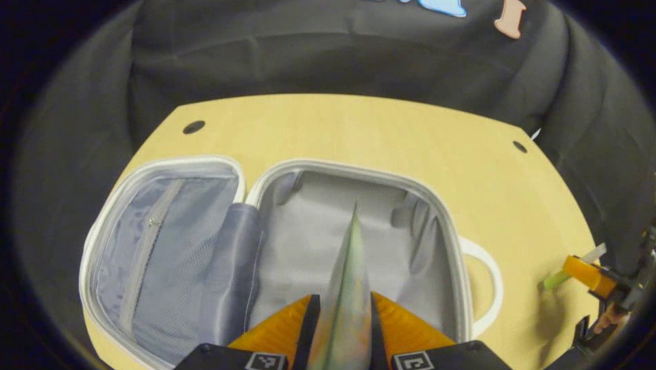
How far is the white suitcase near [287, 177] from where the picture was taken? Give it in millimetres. 297
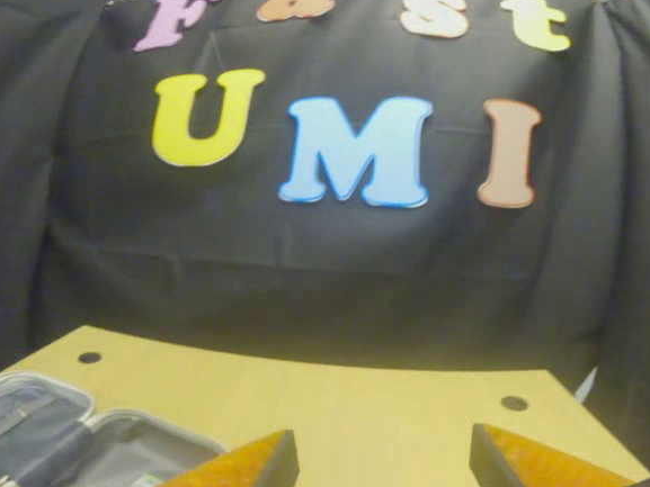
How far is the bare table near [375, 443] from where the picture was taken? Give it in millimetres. 421
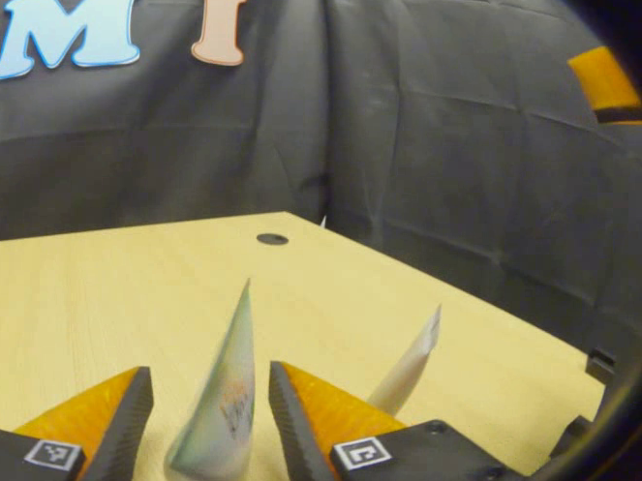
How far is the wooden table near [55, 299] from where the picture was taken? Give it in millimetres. 259
